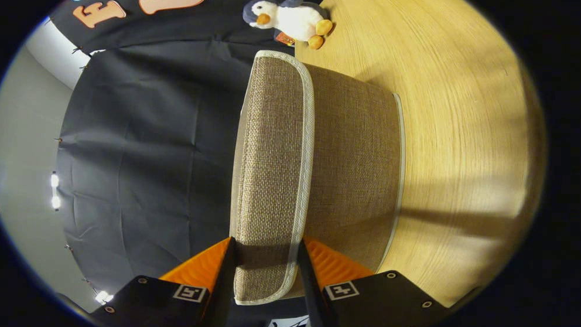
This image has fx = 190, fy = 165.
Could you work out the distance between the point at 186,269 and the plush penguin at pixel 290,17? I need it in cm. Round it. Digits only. 54
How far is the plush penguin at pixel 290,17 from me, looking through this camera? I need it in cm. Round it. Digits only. 33
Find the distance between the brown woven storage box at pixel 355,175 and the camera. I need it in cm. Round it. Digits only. 18
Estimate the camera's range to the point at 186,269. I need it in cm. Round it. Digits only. 8
